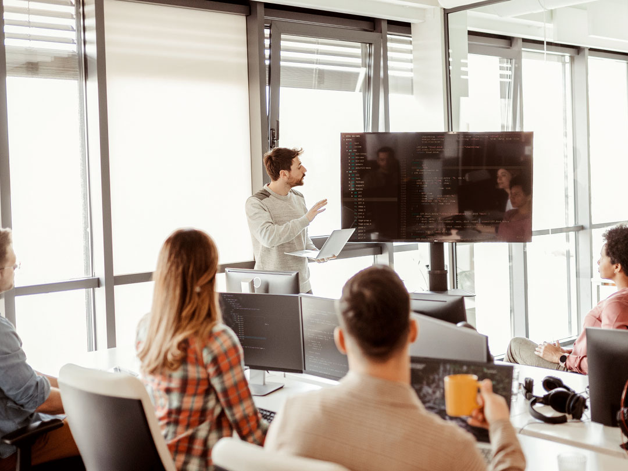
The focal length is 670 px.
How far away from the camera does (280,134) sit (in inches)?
194

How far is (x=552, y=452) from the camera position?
80.4 inches

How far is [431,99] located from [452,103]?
172 millimetres

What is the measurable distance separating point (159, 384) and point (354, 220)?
2577mm

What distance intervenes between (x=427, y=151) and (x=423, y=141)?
7 centimetres

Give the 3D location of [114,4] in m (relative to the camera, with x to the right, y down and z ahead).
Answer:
(-1.23, -1.43, 4.19)

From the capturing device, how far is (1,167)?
3.72 m

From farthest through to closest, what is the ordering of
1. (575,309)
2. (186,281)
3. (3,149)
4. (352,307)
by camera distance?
(575,309), (3,149), (186,281), (352,307)

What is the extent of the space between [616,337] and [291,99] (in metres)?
3.43

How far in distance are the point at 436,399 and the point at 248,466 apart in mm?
602

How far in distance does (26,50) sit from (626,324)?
11.4 ft

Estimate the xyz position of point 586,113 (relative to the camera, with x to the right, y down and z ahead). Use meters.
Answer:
(1.84, -0.83, 4.50)

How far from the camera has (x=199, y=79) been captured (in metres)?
4.56

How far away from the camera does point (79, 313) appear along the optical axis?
4189 mm

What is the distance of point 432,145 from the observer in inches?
169

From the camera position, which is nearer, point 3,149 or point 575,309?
point 3,149

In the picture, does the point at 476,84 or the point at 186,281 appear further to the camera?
the point at 476,84

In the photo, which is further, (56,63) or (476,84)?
(476,84)

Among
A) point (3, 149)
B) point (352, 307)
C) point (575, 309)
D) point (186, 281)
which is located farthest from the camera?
point (575, 309)

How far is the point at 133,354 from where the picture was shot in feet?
10.9

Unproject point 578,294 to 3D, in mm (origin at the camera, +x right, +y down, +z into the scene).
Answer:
(1840, 410, 4628)

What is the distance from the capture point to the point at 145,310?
14.6 feet

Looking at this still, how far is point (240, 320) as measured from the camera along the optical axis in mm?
2725
